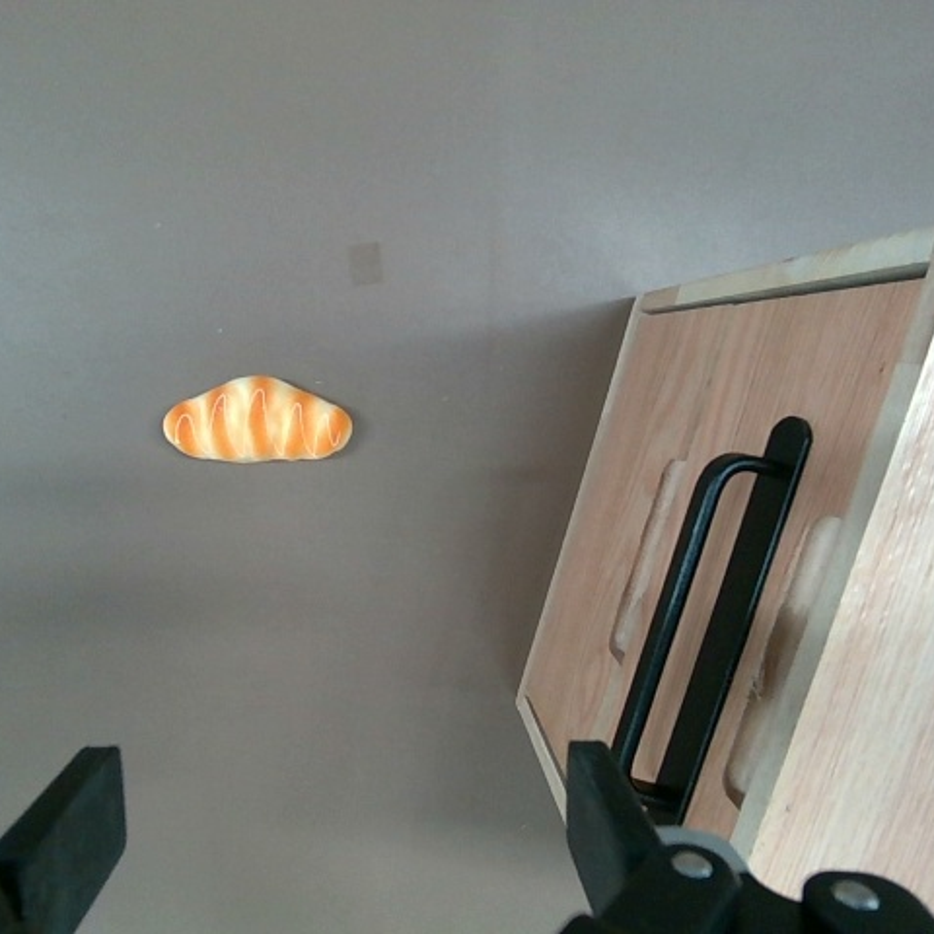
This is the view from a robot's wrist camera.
**How far back from the lens is the toy bread?**
21.2 inches.

**How far back from the lens is the handle at column 666, row 796?**
13.5 inches.

**Give the true size of the toy bread along its longest axis.**
5.3 inches.

**I'd like to know the width of the toy bread.**
2.4 inches.

